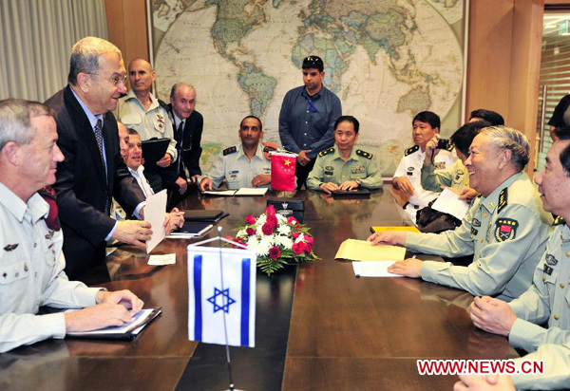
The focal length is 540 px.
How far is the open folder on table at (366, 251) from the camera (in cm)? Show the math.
Edges: (338, 248), (405, 255)
Real span: about 31.9 cm
Apparent span = sqrt((405 - 338)^2 + (255 - 248)^2) = 67 px
Depth = focal length * real span / apparent span = 540 * 31.9 / 67 = 257.1 cm
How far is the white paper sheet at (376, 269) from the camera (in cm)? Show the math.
Edges: (354, 275), (402, 275)
Real span: about 20.2 cm
Apparent span = 402 - 354 = 48 px
Depth = focal length * real span / apparent span = 540 * 20.2 / 48 = 227.2 cm
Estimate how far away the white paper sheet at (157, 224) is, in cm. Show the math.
Edges: (155, 193), (152, 250)
Real span: about 25.8 cm
Apparent span = sqrt((155 - 152)^2 + (250 - 193)^2) = 57 px
Depth = focal length * real span / apparent span = 540 * 25.8 / 57 = 244.4 cm
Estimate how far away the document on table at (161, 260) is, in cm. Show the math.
Edges: (147, 260), (176, 259)
Real span: about 12.8 cm
Apparent span = sqrt((176 - 147)^2 + (260 - 259)^2) = 29 px
Depth = focal length * real span / apparent span = 540 * 12.8 / 29 = 238.3 cm
